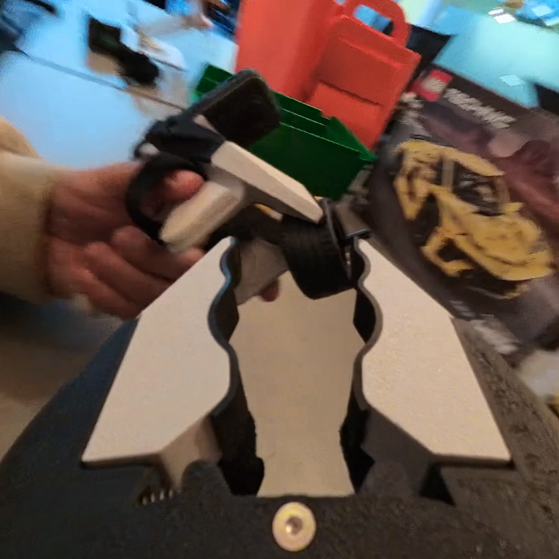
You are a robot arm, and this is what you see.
range offset the orange bag at (317, 47) behind the yellow car at (497, 222)	0.26 meters
range to pixel (13, 377)	0.23 meters
lens-to-green bin at (308, 149) distance	0.58 meters
the tyre at (314, 259) depth	0.15 meters
pixel (377, 4) distance from lens	0.68 meters
pixel (181, 163) camera distance	0.18 meters
front-most of pixel (132, 95), pixel (457, 102)	pixel (457, 102)
